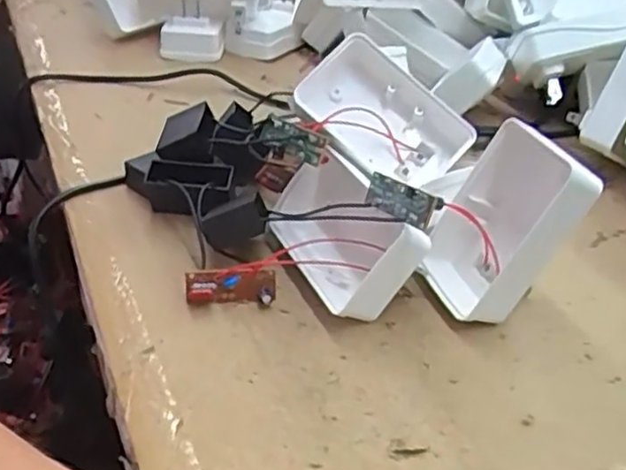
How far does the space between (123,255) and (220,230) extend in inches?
2.46

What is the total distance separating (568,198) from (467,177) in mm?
65

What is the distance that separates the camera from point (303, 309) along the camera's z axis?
347mm

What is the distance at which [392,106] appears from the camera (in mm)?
405

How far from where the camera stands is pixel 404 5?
1.973 ft

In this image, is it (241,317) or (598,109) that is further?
(598,109)

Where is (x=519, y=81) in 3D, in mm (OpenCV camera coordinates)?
(160, -120, 552)

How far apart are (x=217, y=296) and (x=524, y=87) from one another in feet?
1.074

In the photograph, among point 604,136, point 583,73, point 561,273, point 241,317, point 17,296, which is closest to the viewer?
point 241,317

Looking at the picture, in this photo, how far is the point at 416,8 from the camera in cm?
60.7

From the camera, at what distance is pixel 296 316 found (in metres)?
0.345

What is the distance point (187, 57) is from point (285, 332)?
14.32 inches

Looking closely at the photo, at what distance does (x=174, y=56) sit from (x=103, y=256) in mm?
294

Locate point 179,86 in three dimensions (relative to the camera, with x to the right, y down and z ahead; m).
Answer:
(-0.107, -0.120, 0.558)

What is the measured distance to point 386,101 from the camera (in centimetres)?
40.6

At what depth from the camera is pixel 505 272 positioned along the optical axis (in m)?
0.327

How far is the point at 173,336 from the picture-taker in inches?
12.95

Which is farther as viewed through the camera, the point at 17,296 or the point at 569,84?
the point at 17,296

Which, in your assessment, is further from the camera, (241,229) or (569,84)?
(569,84)

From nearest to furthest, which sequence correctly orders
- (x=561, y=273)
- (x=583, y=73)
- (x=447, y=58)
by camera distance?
1. (x=561, y=273)
2. (x=583, y=73)
3. (x=447, y=58)

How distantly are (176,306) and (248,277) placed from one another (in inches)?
1.54

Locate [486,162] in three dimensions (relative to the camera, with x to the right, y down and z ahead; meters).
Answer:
(0.086, -0.036, 0.351)

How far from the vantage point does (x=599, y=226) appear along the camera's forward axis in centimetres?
42.4
